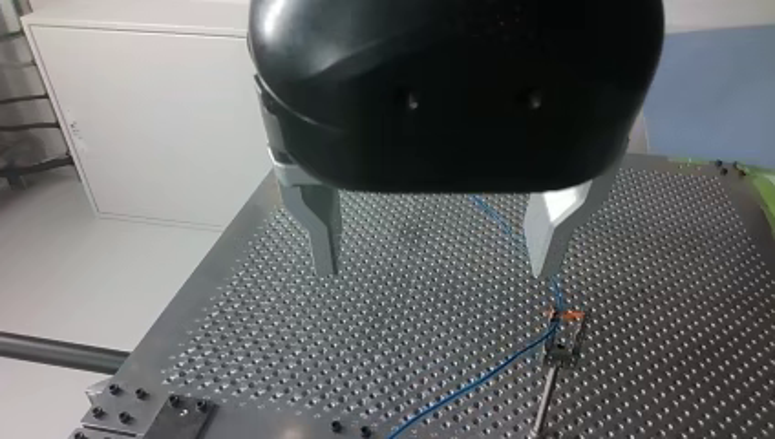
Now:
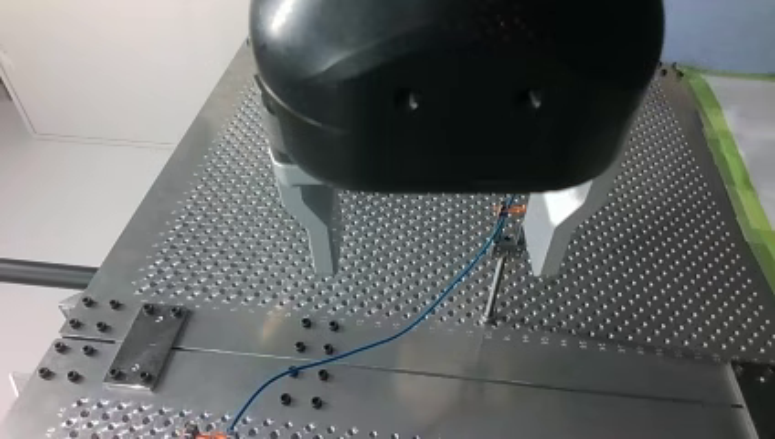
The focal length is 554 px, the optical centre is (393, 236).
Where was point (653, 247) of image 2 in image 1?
[723, 360]
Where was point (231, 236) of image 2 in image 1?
[266, 326]
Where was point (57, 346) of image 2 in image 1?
[77, 436]
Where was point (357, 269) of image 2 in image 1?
[394, 368]
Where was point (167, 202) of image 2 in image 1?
[207, 287]
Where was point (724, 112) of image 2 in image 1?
out of view
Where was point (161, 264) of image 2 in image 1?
[193, 352]
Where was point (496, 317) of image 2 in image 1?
[547, 433]
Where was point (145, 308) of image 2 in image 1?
[170, 399]
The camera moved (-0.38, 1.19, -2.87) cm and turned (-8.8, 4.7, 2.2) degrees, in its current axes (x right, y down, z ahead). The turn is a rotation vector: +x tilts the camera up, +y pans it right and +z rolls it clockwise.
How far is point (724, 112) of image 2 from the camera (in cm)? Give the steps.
Same point in image 1: out of view, so can't triangulate
Estimated depth ≈ 93.5 cm
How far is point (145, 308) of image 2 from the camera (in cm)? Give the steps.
Same point in image 1: (170, 399)
Lens distortion: small
With the camera's turn undone = (170, 399) rotated by (8.8, -4.7, -2.2) degrees = (129, 323)
Parallax in x = 129 - 145 = -16 px
Pixels from centre = 129 - 393 = -264 px
Depth = (focal length × move right - pixels from centre × move ahead) / parallax = (554 × (-0.38) - (-264) × (-2.87)) / (-16) = (-210.52 - 757.68) / (-16) = -968.2 / (-16) = 60.5 cm
